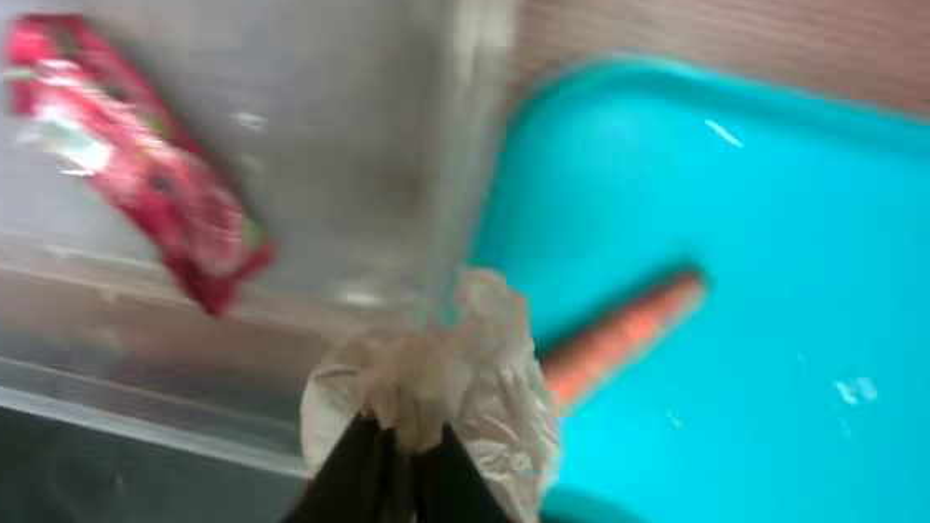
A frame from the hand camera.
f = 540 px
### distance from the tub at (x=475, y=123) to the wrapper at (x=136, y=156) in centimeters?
14.8 cm.

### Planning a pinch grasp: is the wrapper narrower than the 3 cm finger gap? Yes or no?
No.

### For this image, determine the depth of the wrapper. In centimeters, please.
23.5 cm.

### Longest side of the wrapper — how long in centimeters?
14.6 cm.

